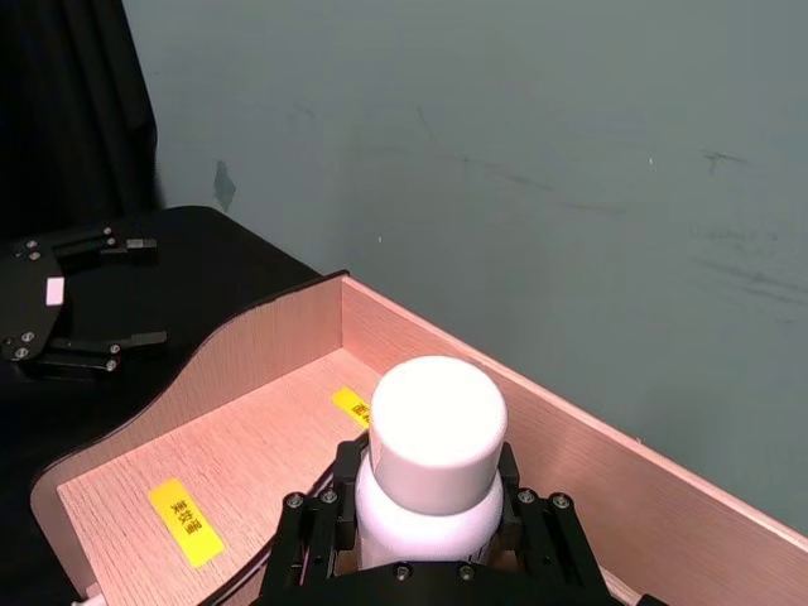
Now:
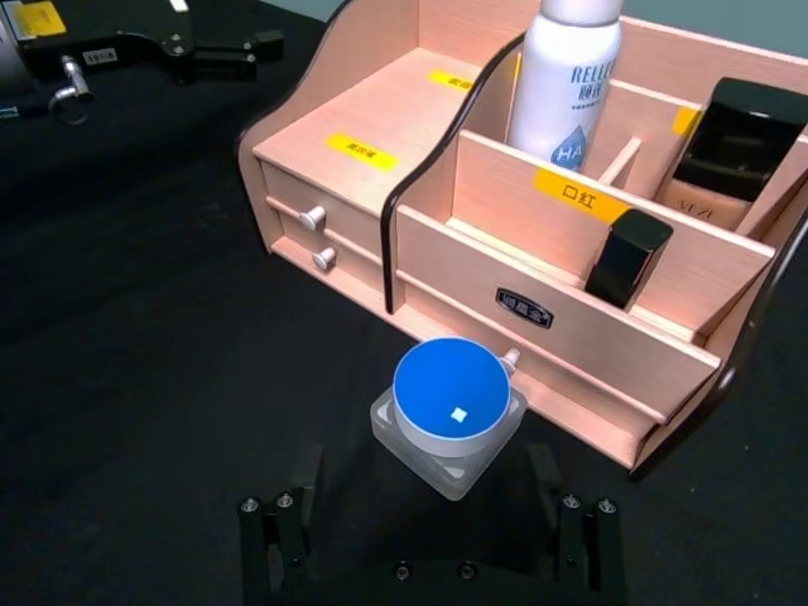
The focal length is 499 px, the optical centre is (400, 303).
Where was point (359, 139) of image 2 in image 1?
[194, 494]
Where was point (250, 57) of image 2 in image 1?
[111, 364]
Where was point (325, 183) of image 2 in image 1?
[102, 576]
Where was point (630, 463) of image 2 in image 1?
out of view
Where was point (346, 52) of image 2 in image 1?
[227, 366]
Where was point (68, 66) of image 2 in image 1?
out of view
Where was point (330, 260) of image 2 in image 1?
out of view
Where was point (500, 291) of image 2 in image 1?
out of view
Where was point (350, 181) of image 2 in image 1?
[138, 577]
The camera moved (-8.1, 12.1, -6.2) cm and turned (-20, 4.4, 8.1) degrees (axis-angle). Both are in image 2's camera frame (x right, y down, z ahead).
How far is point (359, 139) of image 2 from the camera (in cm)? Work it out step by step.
Same point in image 1: (194, 494)
Lens distortion: small
Corrected for the turn = (194, 494) rotated by (20, -4.4, -8.1) degrees = (181, 343)
Disparity in y = 343 - 139 = 204 px
Pixels from centre = 343 - 303 = 40 px
Depth = (focal length · move down - pixels from centre · move ahead) / disparity = (499 · 12.1 - 40 · (-6.2)) / 204 = (6037.9 - (-248)) / 204 = 6285.9 / 204 = 30.8 cm
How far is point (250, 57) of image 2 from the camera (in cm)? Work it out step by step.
Same point in image 1: (111, 364)
Lens distortion: small
Corrected for the turn = (111, 364) rotated by (20, -4.4, -8.1) degrees = (56, 233)
Disparity in x = 56 - 250 = -194 px
Pixels from centre = 56 - 400 = -344 px
Depth = (focal length · move right - pixels from centre · move ahead) / disparity = (499 · (-8.1) - (-344) · (-6.2)) / (-194) = (-4041.9 - 2132.8) / (-194) = -6174.7 / (-194) = 31.8 cm
